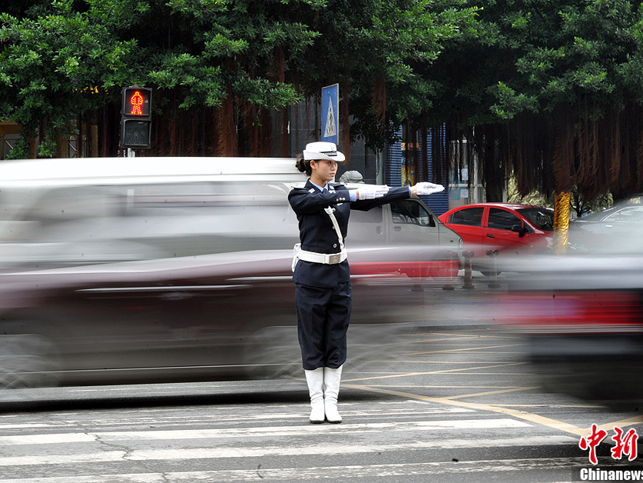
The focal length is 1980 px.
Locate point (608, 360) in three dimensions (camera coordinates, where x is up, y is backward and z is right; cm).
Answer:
(-59, -978, 142)

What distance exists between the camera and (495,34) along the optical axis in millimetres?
38801

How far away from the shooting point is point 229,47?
98.3 feet

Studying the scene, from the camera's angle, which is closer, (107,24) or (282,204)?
(282,204)

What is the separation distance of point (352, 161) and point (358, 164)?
0.31 metres

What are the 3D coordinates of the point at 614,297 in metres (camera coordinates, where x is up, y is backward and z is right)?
(-0.28, -9.93, 1.47)

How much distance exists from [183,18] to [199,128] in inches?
118

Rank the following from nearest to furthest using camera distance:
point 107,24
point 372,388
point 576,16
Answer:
1. point 372,388
2. point 107,24
3. point 576,16

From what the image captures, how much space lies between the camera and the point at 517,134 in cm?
4183

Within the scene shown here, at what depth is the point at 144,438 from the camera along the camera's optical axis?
1178 centimetres

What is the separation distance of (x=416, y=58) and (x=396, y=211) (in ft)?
28.3

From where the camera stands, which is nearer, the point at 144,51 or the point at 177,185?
the point at 177,185

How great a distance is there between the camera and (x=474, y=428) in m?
12.4

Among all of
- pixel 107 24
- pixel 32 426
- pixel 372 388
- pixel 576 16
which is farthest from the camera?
pixel 576 16

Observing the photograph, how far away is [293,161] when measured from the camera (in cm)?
1495

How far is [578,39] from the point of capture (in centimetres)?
3695

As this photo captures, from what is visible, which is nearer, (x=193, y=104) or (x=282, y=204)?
(x=282, y=204)

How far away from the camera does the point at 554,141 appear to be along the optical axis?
41265mm

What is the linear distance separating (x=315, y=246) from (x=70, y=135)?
2198 cm

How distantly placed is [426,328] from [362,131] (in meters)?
27.4

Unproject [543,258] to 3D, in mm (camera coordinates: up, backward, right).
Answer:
(-98, -11215, 1260)

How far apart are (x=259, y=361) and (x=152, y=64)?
17820 mm

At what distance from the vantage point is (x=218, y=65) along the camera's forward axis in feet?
104
